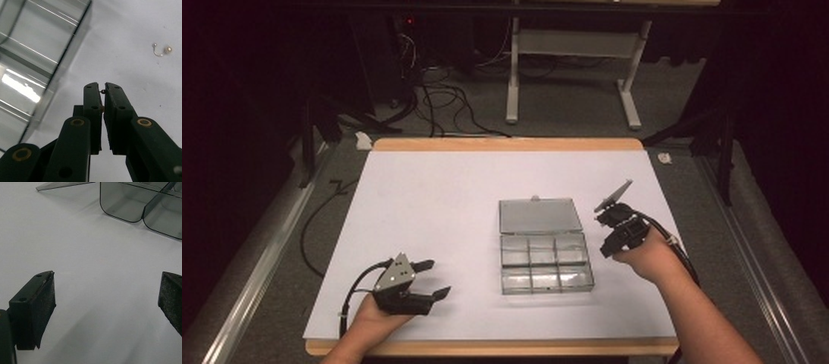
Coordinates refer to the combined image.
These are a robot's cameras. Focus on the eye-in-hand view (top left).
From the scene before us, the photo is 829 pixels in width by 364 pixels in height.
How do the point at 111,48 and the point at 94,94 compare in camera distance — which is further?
the point at 111,48

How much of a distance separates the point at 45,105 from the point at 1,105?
4.3cm

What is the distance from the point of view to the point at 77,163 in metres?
0.050

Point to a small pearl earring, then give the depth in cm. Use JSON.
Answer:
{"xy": [161, 48], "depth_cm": 14.9}

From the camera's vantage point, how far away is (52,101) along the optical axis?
15.7 centimetres

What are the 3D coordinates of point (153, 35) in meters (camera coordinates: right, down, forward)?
(0.056, -0.049, 0.148)

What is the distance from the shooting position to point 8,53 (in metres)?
0.151

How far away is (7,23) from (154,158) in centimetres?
15.8

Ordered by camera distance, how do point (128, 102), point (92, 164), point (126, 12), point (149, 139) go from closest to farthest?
point (149, 139) → point (128, 102) → point (126, 12) → point (92, 164)

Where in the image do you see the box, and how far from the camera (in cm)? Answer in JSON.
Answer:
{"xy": [3, 57], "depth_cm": 15.1}

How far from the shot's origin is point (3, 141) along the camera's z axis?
164 millimetres

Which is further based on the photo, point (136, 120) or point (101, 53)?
point (101, 53)

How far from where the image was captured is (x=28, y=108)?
0.518ft

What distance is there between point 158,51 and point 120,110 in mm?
99

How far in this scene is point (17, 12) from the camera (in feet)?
0.478

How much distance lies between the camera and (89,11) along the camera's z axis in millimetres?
146

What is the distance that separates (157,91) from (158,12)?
7.0 cm

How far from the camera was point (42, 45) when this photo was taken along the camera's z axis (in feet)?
0.491

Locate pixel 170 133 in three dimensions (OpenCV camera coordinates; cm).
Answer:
(7.7, 4.1, 16.0)
